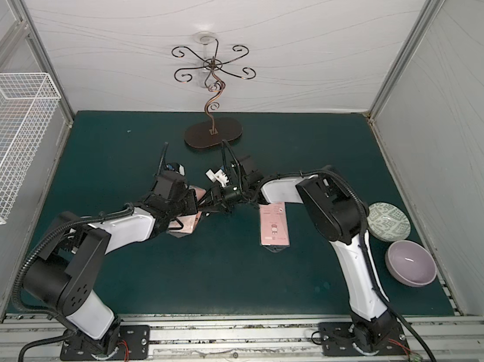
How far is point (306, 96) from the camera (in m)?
1.212
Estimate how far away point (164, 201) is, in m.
0.735
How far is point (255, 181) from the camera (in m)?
0.859
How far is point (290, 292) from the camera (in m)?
0.829
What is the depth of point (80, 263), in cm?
46.0
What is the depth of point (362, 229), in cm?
57.8
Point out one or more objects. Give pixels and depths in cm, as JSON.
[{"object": "brown metal hook stand", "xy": [220, 132], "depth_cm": 116.8}, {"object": "lilac bowl", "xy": [403, 261], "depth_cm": 85.7}]
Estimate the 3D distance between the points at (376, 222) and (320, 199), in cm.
45.3
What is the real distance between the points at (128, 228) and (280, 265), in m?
0.503
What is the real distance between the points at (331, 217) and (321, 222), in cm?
2.0
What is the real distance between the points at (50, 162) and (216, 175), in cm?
62.5
